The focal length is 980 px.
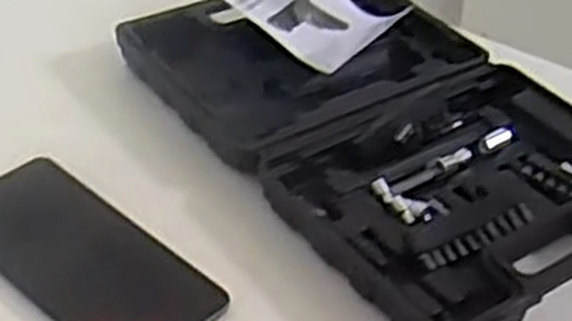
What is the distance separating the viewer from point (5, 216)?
1.814 feet

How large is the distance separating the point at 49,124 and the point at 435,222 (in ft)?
0.83

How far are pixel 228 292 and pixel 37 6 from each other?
0.30 metres

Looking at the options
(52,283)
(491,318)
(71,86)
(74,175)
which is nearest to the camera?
(491,318)

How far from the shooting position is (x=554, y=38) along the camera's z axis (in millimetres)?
1478

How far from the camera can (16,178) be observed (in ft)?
1.89

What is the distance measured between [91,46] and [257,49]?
0.12 m

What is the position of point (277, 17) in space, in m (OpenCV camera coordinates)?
(-0.006, -0.102, 0.696)

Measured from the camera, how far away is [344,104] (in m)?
0.62

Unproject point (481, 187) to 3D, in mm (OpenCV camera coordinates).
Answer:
(117, 16, 583)

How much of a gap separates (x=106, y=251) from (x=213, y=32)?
0.701ft

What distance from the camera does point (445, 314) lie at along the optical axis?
508mm

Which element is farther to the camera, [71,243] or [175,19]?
[175,19]

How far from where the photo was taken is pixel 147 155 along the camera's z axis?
0.62 m

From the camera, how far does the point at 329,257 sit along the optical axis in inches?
21.40

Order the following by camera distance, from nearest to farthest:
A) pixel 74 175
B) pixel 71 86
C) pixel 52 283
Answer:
1. pixel 52 283
2. pixel 74 175
3. pixel 71 86

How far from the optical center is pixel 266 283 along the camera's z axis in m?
0.53

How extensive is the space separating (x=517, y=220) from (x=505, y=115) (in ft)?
0.36

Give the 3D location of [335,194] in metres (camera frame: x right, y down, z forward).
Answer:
(0.029, 0.020, 0.572)

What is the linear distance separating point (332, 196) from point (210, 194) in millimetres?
74

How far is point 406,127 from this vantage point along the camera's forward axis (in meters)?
0.59

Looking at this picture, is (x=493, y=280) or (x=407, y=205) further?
(x=407, y=205)

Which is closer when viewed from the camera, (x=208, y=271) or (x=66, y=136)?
(x=208, y=271)
